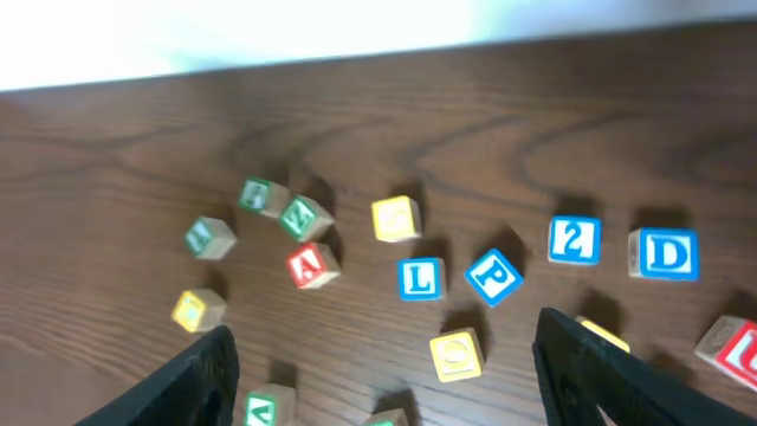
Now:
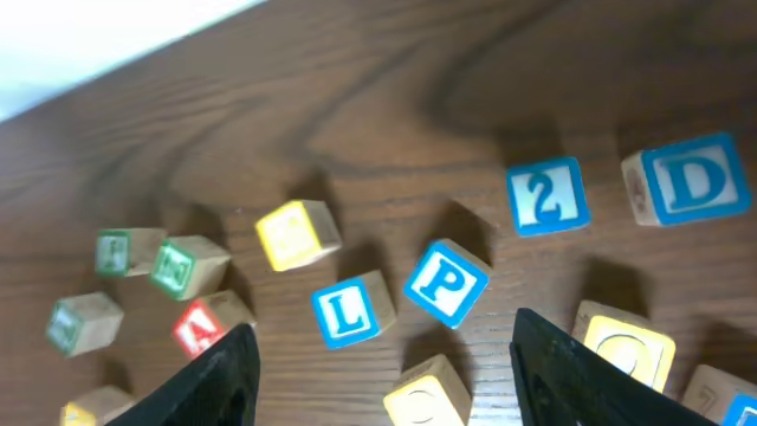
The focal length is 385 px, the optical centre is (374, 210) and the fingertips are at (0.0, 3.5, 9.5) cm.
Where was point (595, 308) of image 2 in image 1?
[587, 322]
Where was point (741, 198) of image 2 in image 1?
[693, 271]
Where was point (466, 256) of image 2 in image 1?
[511, 264]
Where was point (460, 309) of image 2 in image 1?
[498, 295]
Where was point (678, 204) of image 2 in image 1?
[655, 265]
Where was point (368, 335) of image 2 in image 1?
[431, 297]
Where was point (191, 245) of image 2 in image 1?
[313, 205]
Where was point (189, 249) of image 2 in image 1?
[313, 207]
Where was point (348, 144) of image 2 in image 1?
[445, 169]
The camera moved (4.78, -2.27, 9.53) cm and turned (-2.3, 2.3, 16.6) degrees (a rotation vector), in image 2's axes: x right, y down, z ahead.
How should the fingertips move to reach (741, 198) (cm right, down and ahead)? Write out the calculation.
Same point in image 1: (693, 271)
Lens distortion: small
Without the rotation = (693, 271) rotated by (2.3, -2.3, -16.6) degrees = (669, 166)
Parallax in x = 669 - 741 = -72 px
Pixels from centre = 669 - 374 = 295 px
Depth = (focal length * move right - pixels from centre * move ahead) / parallax = (385 * 4.78 - 295 * 9.53) / (-72) = (1840.3 - 2811.35) / (-72) = -971.05 / (-72) = 13.5 cm
Right of the camera: about 13.0 cm
Down from the camera: about -0.5 cm
Offset = (right, down, depth) - fingertips = (13.0, -0.5, 13.5) - (0.0, 3.5, 9.5) = (13.0, -4.0, 4.0) cm
Between the fingers? no
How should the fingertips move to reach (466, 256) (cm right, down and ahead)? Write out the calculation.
Same point in image 1: (511, 264)
Lens distortion: small
Without the rotation = (511, 264) rotated by (2.3, -2.3, -16.6) degrees = (501, 209)
Parallax in y = 209 - 256 = -47 px
Pixels from centre = 209 - 210 = -1 px
Depth = (focal length * move down - pixels from centre * move ahead) / parallax = (385 * (-2.27) - (-1) * 9.53) / (-47) = (-873.95 - (-9.53)) / (-47) = -864.42 / (-47) = 18.4 cm
Right of the camera = (x - centre x) * depth / focal length = (466 - 374) * 18.4 / 385 = 4.4 cm
Down from the camera = (y - centre y) * depth / focal length = (256 - 210) * 18.4 / 385 = 2.2 cm
Offset = (right, down, depth) - fingertips = (4.4, 2.2, 18.4) - (0.0, 3.5, 9.5) = (4.4, -1.3, 8.9) cm
Between the fingers? no
